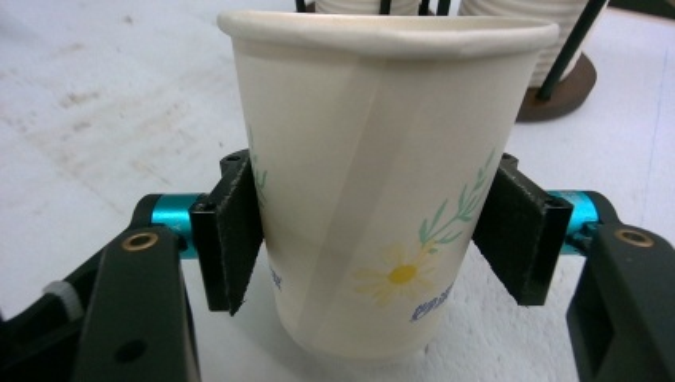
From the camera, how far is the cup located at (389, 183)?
5.9 centimeters.
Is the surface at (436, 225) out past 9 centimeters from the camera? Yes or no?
No.
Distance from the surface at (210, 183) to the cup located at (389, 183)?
12.1 centimeters.
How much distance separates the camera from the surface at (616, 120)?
18.8 centimeters.
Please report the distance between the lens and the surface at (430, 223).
6.6 centimeters.
